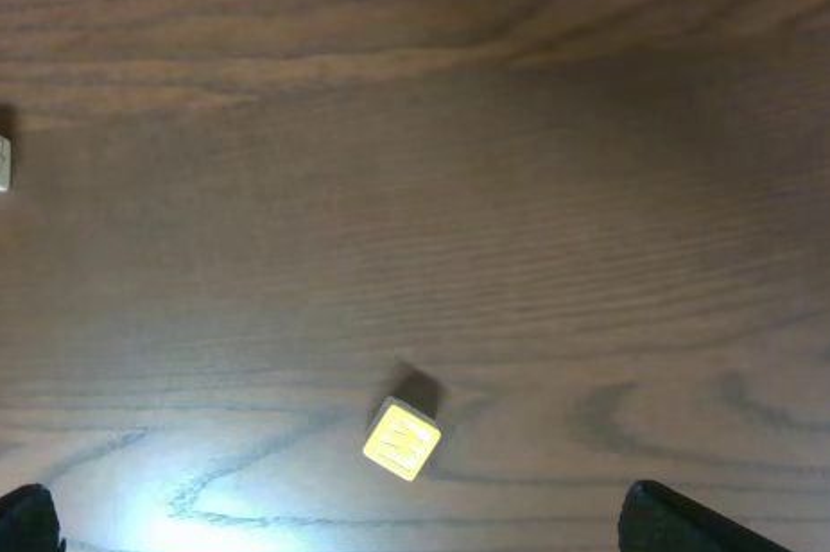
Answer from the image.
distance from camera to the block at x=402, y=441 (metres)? 0.296 metres.
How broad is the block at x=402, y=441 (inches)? 1.3 inches.
